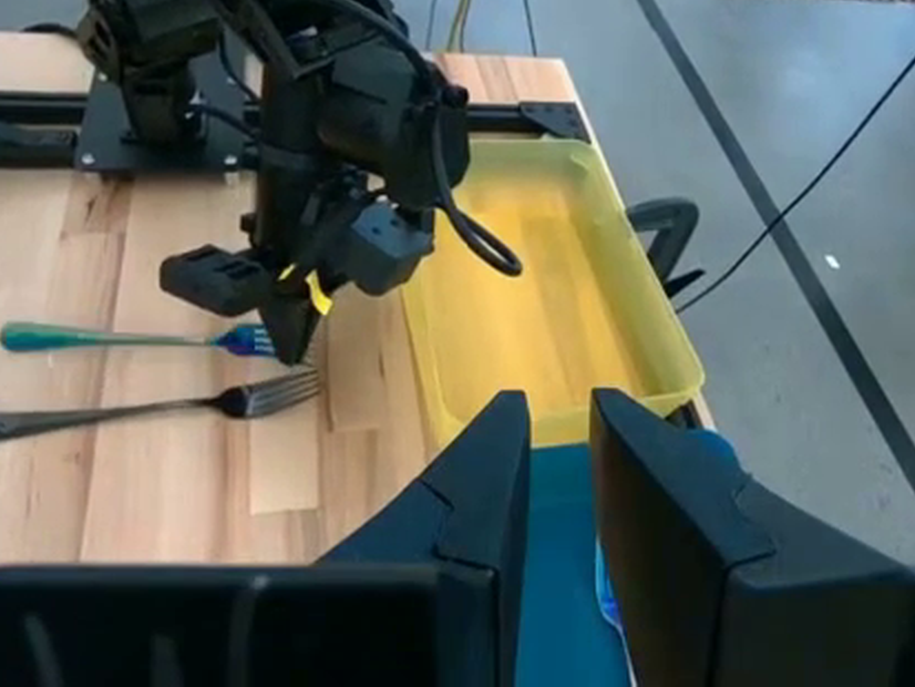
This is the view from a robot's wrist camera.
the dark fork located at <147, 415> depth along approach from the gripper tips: 30.8 cm
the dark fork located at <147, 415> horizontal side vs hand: Left
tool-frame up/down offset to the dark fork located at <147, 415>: 18.3 cm down
